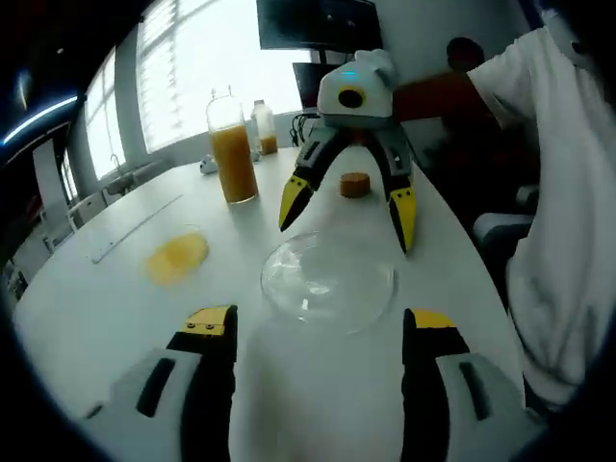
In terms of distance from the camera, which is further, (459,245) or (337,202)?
(337,202)

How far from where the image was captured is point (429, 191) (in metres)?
0.296

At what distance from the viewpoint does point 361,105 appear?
17.9 centimetres

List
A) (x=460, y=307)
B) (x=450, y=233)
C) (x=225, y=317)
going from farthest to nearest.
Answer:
(x=450, y=233) → (x=460, y=307) → (x=225, y=317)

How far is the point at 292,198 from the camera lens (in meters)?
0.212

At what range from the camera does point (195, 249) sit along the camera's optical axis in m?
0.243

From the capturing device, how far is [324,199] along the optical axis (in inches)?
12.65

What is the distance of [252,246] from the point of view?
0.237 meters

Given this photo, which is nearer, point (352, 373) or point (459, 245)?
point (352, 373)

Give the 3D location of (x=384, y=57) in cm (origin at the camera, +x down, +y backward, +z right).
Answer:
(-17.0, -14.8, 7.1)

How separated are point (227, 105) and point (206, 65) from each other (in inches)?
54.58

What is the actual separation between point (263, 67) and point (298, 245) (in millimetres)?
1325

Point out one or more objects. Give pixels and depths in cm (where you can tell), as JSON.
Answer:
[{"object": "smaller bottle", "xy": [264, 127], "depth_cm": 67.0}, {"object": "small brown cap", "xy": [355, 184], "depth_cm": 29.7}, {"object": "white table", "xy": [88, 318]}, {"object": "clear Petri dish lid", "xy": [328, 282]}]

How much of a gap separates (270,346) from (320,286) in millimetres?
67

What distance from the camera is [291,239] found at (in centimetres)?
23.7

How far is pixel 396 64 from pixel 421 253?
196 mm

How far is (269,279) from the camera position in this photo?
185mm

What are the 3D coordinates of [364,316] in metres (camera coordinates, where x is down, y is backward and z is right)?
(0.071, -0.142, 0.038)
